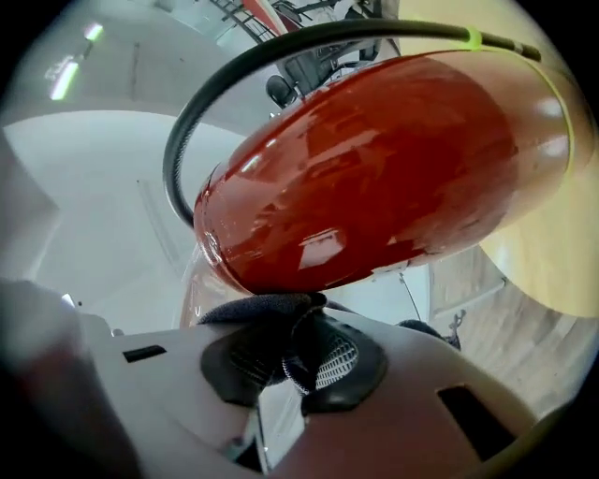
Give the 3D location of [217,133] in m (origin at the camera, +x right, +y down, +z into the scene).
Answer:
(-1.254, -1.647, 1.745)

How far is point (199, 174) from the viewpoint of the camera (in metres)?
2.466

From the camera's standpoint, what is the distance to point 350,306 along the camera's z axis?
4.926 m

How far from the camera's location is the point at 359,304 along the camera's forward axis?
4.772 m

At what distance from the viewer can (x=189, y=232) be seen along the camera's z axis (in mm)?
2296

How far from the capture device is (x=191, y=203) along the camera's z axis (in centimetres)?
303.8

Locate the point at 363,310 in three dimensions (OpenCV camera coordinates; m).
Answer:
(2.359, 2.581, 4.475)

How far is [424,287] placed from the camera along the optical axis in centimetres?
64.0

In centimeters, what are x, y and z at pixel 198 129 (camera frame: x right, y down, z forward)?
(-138.0, -152.0, 144.6)

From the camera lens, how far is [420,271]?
0.661m

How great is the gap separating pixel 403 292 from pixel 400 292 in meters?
0.136

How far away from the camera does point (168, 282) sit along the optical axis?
161.4cm

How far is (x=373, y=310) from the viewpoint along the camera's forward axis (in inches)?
166.93
